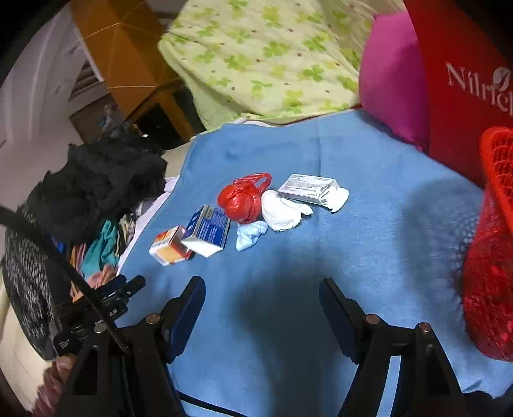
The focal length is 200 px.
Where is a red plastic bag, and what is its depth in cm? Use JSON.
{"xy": [239, 199], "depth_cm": 25.6}
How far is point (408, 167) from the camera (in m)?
0.258
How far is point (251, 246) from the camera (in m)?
0.296
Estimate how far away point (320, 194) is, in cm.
25.8
